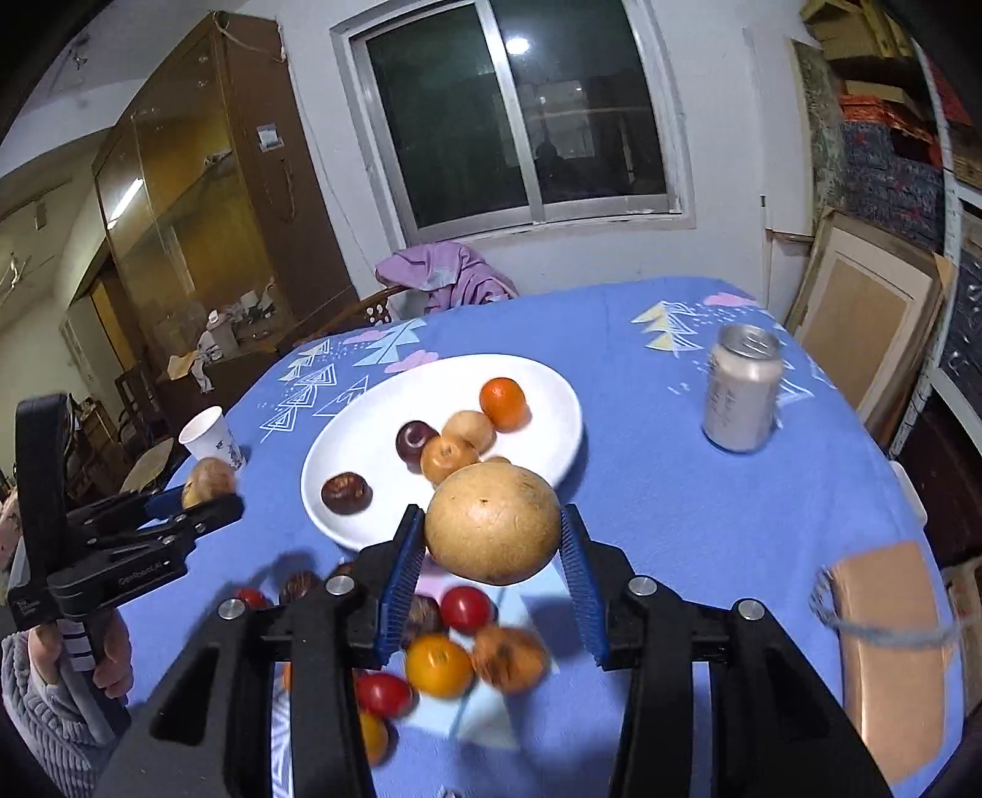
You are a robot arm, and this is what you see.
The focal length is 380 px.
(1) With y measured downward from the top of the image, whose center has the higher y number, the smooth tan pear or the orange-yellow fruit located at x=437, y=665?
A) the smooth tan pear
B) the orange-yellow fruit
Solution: B
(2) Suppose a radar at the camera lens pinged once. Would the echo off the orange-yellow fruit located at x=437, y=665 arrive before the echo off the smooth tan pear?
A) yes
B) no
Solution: B
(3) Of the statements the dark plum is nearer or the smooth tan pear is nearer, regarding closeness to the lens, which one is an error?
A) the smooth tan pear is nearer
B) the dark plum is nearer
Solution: B
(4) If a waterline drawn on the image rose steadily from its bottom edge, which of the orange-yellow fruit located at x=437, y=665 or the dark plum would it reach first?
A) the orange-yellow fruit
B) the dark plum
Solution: A
